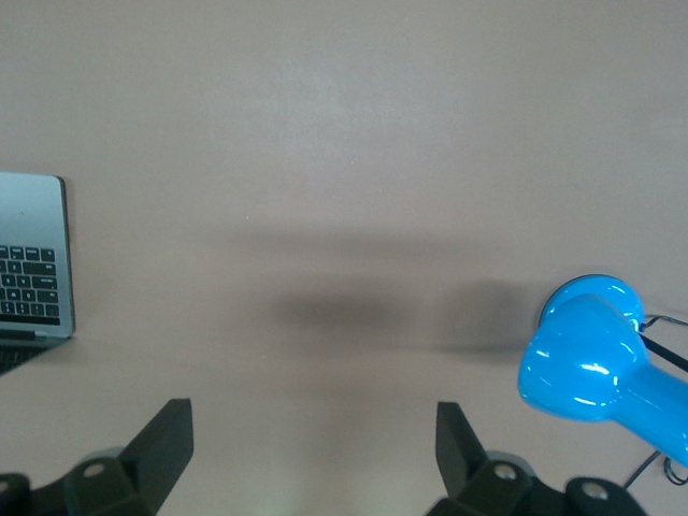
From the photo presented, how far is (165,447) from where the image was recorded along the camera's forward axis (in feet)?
0.413

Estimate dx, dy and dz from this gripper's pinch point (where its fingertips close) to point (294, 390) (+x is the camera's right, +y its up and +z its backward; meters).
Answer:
(-0.063, -0.124, -0.420)

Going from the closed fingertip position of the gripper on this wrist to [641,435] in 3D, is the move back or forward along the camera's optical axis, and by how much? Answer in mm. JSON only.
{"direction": "forward", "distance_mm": 140}

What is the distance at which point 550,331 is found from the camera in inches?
13.84

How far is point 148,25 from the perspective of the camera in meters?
0.477

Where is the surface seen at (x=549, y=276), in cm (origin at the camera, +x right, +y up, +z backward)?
(27.3, -2.3, -55.6)

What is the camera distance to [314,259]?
54.3cm

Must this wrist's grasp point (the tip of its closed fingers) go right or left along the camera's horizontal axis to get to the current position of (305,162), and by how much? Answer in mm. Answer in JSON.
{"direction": "left", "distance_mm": 40}

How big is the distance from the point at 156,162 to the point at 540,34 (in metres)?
0.488

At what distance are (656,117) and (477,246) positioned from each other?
27.0 cm

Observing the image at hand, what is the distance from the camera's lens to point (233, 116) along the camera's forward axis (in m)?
0.502

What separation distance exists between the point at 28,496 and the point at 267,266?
448 mm

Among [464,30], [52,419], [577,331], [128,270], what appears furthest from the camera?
[52,419]

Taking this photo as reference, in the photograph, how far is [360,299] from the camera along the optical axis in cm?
55.7

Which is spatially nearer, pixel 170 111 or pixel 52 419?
pixel 170 111

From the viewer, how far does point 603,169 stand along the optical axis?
1.727 ft

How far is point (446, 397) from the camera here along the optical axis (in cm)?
59.2

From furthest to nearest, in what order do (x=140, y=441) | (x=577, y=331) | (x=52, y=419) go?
(x=52, y=419), (x=577, y=331), (x=140, y=441)

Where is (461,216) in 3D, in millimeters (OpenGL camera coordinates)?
(148, 55, -536)

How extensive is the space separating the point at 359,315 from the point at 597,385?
29.9 centimetres

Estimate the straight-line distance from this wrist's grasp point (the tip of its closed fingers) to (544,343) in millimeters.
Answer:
255

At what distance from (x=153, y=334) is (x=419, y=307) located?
0.362 m

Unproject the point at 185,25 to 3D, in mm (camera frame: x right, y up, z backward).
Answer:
(-187, 272, -478)

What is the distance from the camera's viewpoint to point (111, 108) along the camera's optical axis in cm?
49.6

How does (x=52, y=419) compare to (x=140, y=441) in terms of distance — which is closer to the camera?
(x=140, y=441)

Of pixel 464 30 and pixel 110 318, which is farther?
pixel 110 318

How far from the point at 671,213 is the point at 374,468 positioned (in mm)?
540
